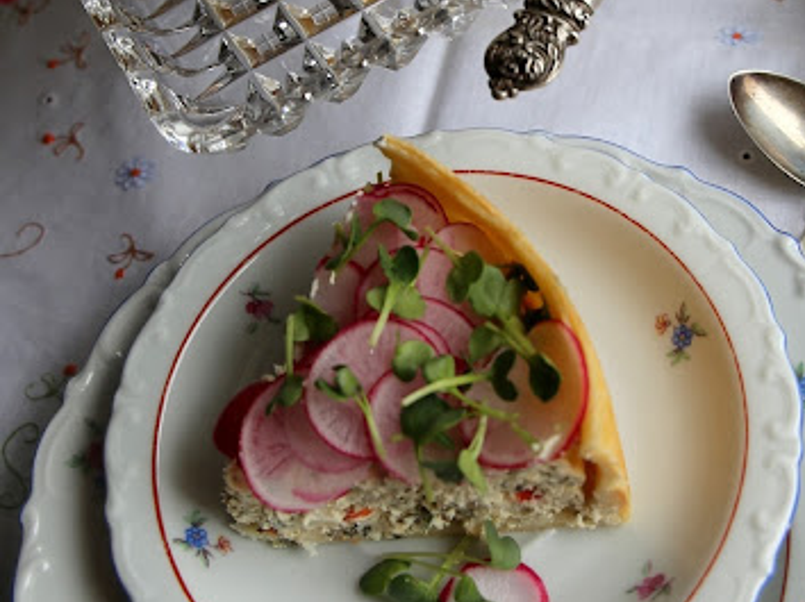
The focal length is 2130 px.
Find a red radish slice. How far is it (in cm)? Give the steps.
Pixel: (535, 410)
Edge pixels: (505, 466), (574, 332)
Size in the image = √((574 − 505)² + (466 − 332)²) = 151 px
Actual size ≈ 4.0 cm
Depth = focal length × actual size / size in the image = 2130 × 4.0 / 151 = 56.4 cm
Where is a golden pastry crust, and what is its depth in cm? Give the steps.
Pixel: (560, 305)
Edge pixels: (405, 141), (628, 514)
Size in the image = √((628 − 405)² + (514 − 141)²) = 435 px
Actual size ≈ 11.8 cm
Depth = focal length × actual size / size in the image = 2130 × 11.8 / 435 = 57.8 cm
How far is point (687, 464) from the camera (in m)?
0.594
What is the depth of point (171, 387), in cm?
61.5
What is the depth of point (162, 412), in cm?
60.9
